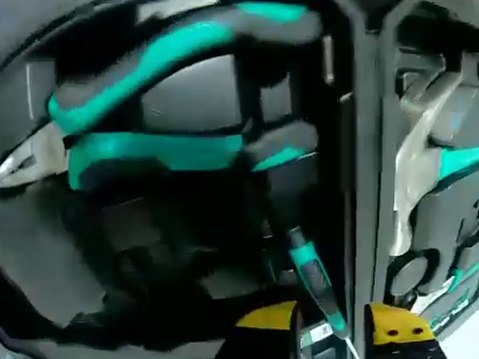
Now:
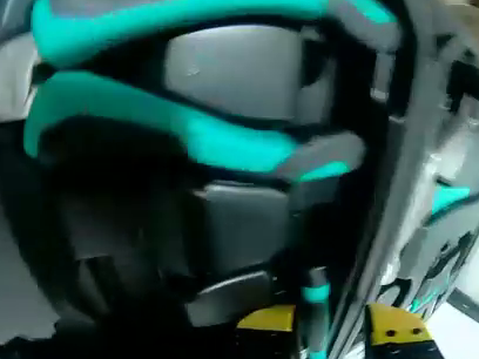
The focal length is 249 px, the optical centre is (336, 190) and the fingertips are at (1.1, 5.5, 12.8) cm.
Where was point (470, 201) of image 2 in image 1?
out of view
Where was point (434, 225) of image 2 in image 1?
[446, 191]
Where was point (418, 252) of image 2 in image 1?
[433, 221]
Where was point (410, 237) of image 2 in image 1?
[414, 206]
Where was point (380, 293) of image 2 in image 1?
[398, 267]
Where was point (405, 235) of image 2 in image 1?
[403, 204]
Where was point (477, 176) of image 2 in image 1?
out of view
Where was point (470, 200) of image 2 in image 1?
out of view
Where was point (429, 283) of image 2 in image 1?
[468, 252]
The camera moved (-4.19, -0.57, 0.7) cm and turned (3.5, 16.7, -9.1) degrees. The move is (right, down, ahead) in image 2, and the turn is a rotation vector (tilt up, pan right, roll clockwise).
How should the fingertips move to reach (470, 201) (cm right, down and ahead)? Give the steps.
In image 1: out of view, so can't triangulate
Estimated depth ~ 20.3 cm
Right of the camera ~ 12.2 cm
Down from the camera ~ 1.0 cm
Offset = (right, down, depth) - fingertips = (12.2, 1.0, 20.3) - (1.1, 5.5, 12.8) = (11.1, -4.5, 7.5) cm
Between the fingers? no
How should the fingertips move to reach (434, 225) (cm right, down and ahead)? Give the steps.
In image 1: (446, 191)
Lens distortion: small
Corrected for the turn = (446, 191) rotated by (-3.5, -16.7, 9.1) degrees = (365, 216)
Shift in x = 365 - 434 = -69 px
Pixels from centre = 365 - 336 = 29 px
Depth = (focal length * move right - pixels from centre * move ahead) / shift = (249 * (-4.19) - 29 * 0.7) / (-69) = (-1043.31 - 20.3) / (-69) = -1063.61 / (-69) = 15.4 cm
Right of the camera ~ 6.5 cm
Down from the camera ~ 2.4 cm
Offset = (right, down, depth) - fingertips = (6.5, 2.4, 15.4) - (1.1, 5.5, 12.8) = (5.4, -3.1, 2.6) cm
Between the fingers? no
